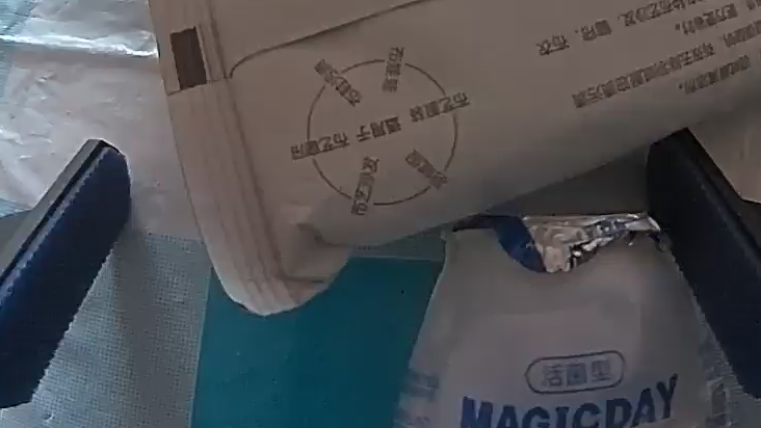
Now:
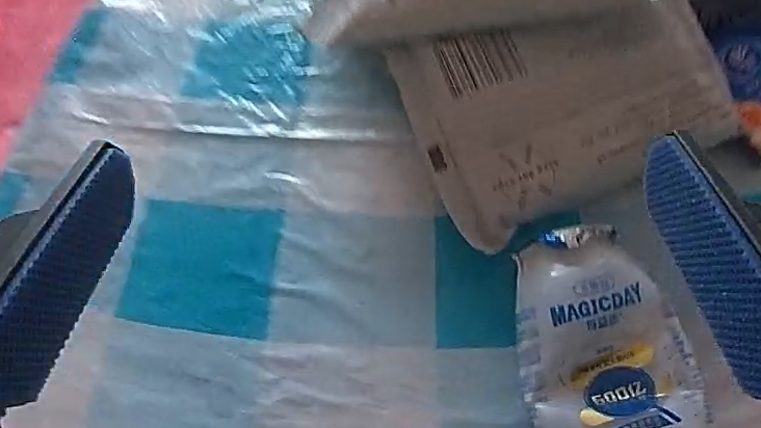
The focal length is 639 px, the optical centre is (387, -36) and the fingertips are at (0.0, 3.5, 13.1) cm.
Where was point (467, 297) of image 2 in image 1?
[251, 427]
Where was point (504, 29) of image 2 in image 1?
out of view
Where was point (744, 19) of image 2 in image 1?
out of view
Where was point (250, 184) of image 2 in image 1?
out of view
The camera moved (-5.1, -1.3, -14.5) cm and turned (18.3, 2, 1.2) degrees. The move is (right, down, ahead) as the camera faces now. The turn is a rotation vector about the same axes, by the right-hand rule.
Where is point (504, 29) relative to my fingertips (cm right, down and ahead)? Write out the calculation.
In image 1: out of view, so can't triangulate
Estimated depth ~ 24.7 cm
Right of the camera = (x - centre x) * depth / focal length = (504 - 387) * 24.7 / 639 = 4.5 cm
Down from the camera = (y - centre y) * depth / focal length = (29 - (-36)) * 24.7 / 639 = 2.5 cm
Offset = (right, down, depth) - fingertips = (4.5, 2.5, 24.7) - (0.0, 3.5, 13.1) = (4.5, -1.0, 11.6) cm
Between the fingers? no
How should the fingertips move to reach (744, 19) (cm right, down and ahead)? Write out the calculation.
In image 1: out of view, so can't triangulate
Estimated depth ~ 29.9 cm
Right of the camera ~ 18.9 cm
Down from the camera ~ 2.9 cm
Offset = (right, down, depth) - fingertips = (18.9, 2.9, 29.9) - (0.0, 3.5, 13.1) = (18.9, -0.6, 16.8) cm
Between the fingers? no
